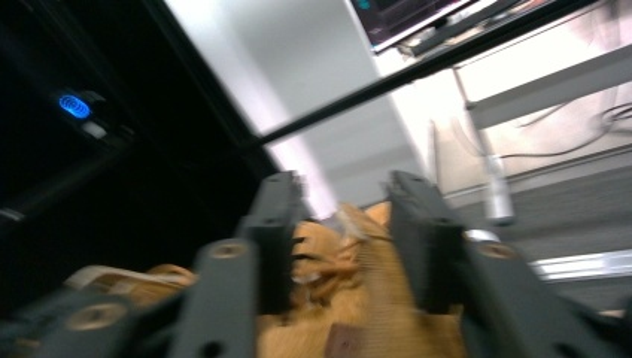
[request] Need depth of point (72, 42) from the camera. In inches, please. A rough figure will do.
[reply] Estimated at 44 inches.
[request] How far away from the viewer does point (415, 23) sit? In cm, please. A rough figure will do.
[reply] It's roughly 133 centimetres from the lens.
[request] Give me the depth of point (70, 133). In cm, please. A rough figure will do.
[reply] That's 112 centimetres.
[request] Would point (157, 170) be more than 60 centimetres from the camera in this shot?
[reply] Yes
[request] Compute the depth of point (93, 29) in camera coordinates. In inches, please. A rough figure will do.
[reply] The depth is 46 inches.
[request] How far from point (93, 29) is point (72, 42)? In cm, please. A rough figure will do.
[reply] Somewhere around 10 centimetres.
